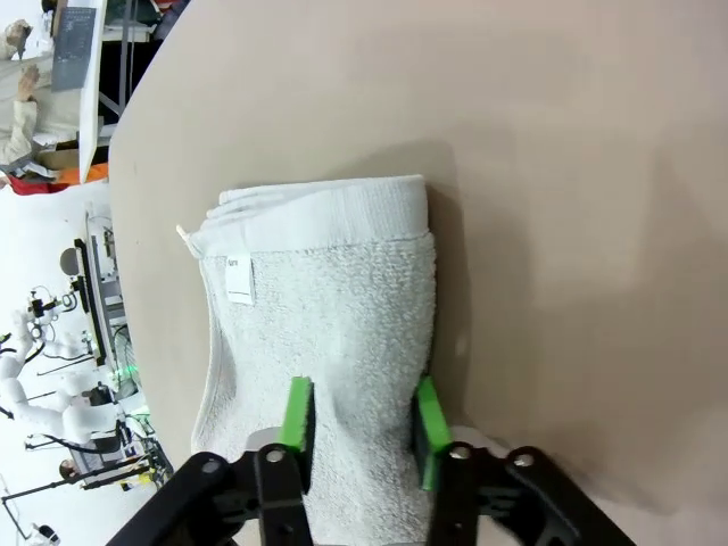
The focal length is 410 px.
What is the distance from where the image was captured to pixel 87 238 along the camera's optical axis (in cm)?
120.7

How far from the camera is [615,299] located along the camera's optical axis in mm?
94

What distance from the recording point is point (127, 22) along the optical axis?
1.08 meters

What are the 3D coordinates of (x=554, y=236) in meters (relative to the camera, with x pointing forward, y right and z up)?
(0.104, 0.051, 0.013)

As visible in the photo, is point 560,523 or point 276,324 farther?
point 276,324

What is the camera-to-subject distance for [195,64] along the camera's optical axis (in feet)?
0.87

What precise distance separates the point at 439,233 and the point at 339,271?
3.5 cm

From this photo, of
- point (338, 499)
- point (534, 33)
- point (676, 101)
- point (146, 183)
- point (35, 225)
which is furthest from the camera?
point (35, 225)

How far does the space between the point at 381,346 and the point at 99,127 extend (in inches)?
43.44

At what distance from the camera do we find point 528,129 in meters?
0.10

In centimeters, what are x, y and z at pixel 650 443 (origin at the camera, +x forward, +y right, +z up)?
(8.9, 7.9, -4.5)

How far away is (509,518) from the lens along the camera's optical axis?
3.58 inches

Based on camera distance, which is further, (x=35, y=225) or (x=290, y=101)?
(x=35, y=225)

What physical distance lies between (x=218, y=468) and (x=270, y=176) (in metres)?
0.15

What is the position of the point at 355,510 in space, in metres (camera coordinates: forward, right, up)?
(0.151, -0.004, -0.093)

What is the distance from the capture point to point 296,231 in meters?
0.15

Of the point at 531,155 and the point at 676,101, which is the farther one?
the point at 531,155

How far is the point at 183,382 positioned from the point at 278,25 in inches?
14.82

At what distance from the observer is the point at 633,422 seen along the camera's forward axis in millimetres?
93

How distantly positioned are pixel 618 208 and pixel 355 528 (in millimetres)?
155

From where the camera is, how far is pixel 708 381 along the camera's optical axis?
0.249 feet

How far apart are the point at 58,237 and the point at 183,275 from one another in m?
3.37

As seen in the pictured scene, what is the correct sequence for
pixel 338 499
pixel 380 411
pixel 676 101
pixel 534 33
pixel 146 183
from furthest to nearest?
pixel 146 183 > pixel 338 499 > pixel 380 411 > pixel 534 33 > pixel 676 101
